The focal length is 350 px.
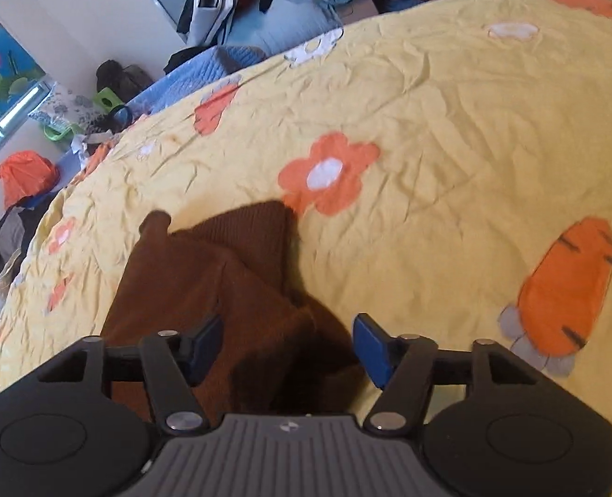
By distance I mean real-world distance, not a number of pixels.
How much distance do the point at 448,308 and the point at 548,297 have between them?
55mm

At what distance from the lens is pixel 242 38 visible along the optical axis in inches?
63.94

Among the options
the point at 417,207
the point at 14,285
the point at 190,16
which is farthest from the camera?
the point at 190,16

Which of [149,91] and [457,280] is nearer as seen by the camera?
[457,280]

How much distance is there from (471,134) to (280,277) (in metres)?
0.174

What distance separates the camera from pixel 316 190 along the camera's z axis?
278mm

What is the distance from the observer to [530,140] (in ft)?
0.649

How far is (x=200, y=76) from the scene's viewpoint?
0.824m

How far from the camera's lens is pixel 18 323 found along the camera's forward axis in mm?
470

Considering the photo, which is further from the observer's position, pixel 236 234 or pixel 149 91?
pixel 149 91

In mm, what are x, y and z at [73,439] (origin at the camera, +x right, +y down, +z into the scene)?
(-40, 34, 44)

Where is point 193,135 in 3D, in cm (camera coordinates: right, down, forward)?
(-16.9, -17.1, 48.7)

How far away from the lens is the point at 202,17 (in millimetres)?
1457

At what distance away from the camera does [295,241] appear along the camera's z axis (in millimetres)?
257

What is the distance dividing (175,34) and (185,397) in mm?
2899

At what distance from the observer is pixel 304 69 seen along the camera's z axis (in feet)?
1.456

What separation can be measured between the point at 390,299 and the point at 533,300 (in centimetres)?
8.1

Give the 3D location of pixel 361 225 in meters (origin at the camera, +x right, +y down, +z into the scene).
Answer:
(0.038, -0.016, 0.235)

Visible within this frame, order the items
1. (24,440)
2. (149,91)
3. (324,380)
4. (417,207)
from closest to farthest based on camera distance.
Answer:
(24,440)
(324,380)
(417,207)
(149,91)

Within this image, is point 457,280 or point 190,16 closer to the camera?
point 457,280

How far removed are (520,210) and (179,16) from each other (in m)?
2.716

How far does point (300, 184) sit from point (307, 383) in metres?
0.184

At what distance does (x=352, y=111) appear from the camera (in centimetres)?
32.1
